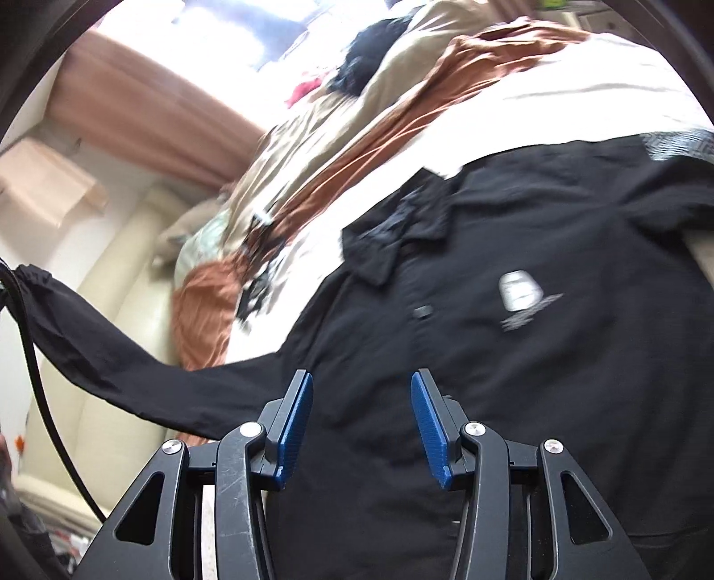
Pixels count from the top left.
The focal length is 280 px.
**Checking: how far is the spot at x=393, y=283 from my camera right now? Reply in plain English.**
Roughly 12.5 inches from the viewpoint.

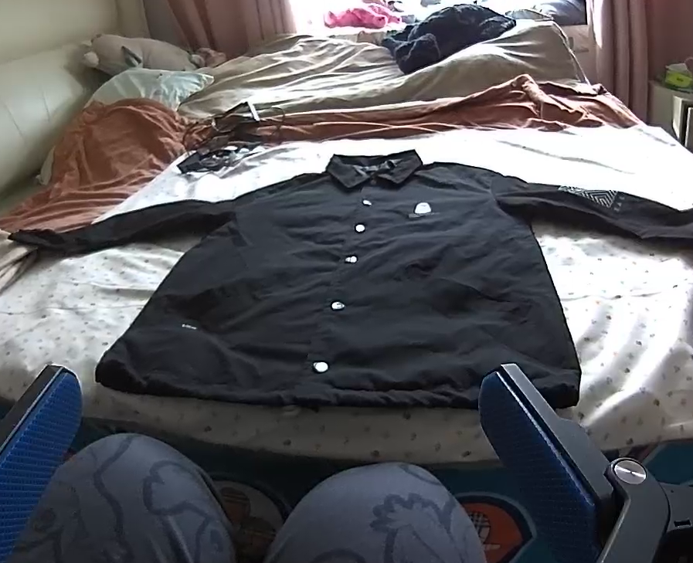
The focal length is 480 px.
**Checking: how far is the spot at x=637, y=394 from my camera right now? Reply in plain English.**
Roughly 15.2 inches from the viewpoint.

